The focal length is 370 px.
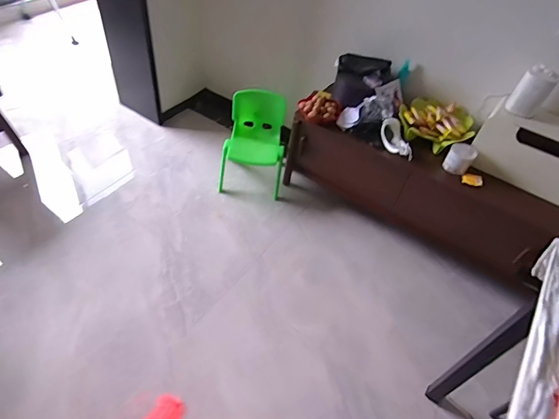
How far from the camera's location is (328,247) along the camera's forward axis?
1584mm

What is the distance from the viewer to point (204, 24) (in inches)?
73.05

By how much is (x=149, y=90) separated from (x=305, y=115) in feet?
3.297

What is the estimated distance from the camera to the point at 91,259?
153.4 centimetres

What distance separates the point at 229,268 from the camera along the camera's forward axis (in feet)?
4.926

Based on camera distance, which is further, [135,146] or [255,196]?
[135,146]

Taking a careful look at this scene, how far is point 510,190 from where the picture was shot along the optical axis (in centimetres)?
131.1

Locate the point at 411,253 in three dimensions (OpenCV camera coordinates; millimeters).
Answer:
(537, 182, 1568)

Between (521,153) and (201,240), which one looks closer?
(521,153)

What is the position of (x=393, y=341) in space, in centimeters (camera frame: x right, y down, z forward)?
(40.7, 47.3, 137.0)

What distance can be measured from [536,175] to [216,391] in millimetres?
1257

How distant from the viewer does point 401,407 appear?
123.1 cm

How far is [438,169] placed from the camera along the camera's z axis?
4.496 ft

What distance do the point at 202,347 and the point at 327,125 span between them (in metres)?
0.956

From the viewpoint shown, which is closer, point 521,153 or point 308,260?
point 521,153

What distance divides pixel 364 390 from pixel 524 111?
1036 mm

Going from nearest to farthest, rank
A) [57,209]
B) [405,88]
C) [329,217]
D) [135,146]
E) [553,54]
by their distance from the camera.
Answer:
1. [553,54]
2. [405,88]
3. [329,217]
4. [135,146]
5. [57,209]

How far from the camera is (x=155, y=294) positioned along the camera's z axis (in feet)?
4.644

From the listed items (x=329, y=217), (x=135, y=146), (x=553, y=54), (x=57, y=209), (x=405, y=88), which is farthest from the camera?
(x=57, y=209)

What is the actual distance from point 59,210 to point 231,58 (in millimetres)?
1406

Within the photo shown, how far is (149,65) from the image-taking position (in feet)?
6.218

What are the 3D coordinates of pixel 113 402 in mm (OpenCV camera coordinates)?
(-550, 640, 1196)

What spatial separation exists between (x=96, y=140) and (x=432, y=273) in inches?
79.57
